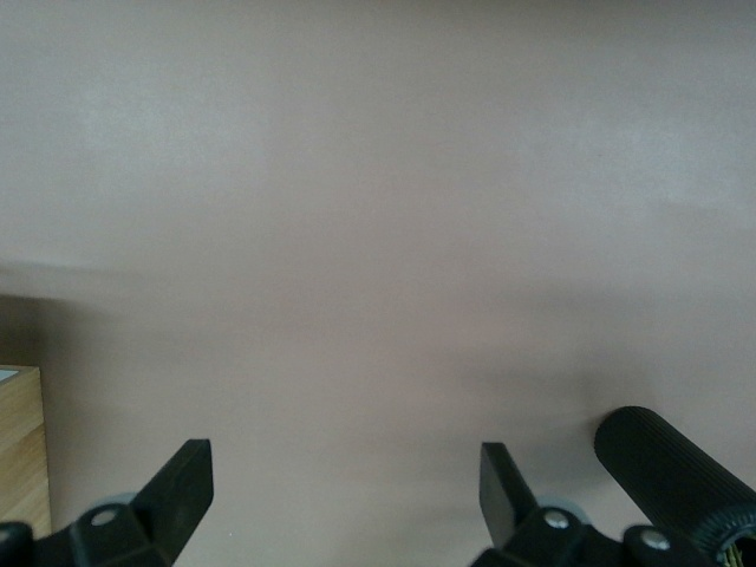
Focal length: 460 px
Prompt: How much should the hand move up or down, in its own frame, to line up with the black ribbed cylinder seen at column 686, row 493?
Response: Down by 17.0 cm

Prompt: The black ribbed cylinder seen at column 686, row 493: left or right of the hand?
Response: right

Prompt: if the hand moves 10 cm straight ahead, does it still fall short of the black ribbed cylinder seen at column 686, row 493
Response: Yes

